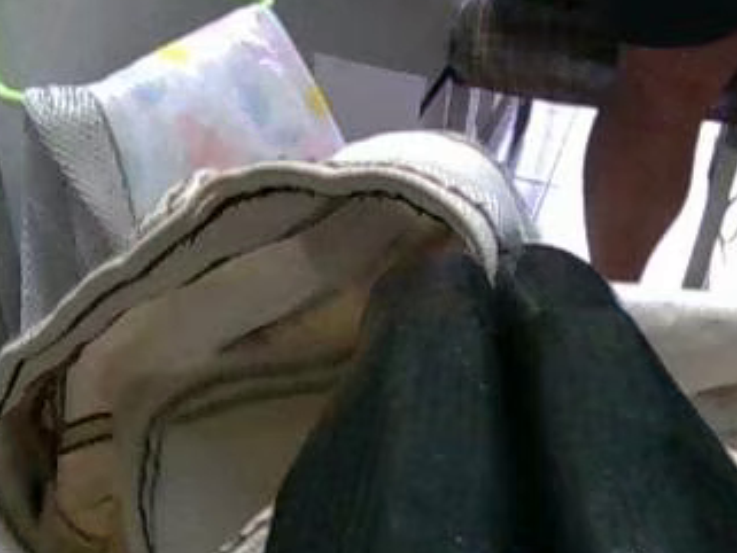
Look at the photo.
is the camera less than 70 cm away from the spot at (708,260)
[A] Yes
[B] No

[B] No

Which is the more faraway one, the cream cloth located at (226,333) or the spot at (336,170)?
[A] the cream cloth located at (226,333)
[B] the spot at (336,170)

[A] the cream cloth located at (226,333)

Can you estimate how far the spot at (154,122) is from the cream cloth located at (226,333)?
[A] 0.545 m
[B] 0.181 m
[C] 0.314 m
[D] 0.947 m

[C] 0.314 m

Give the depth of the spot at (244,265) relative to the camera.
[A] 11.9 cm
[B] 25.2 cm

[A] 11.9 cm

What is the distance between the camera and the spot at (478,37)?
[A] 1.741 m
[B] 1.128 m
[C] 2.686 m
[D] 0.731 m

[B] 1.128 m

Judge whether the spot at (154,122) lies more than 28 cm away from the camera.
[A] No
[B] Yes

[B] Yes

